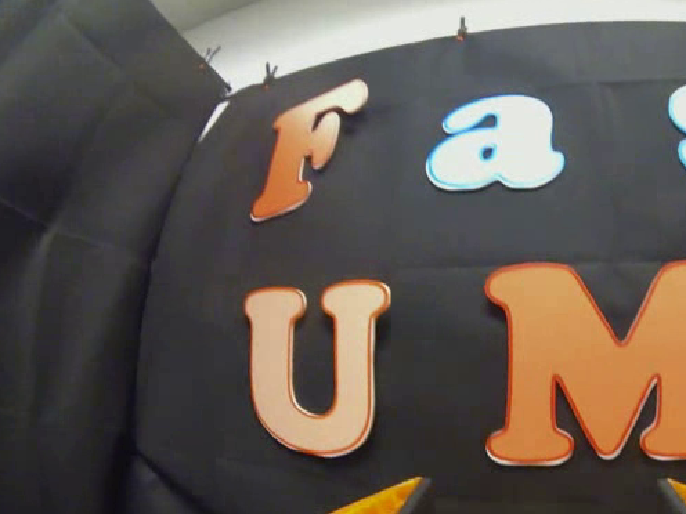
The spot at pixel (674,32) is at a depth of 26.2 in.
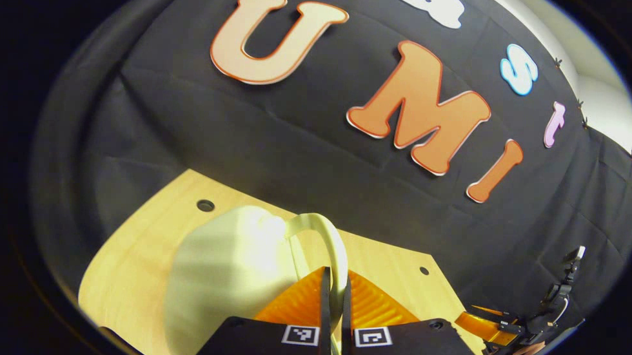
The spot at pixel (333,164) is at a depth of 23.4 in.
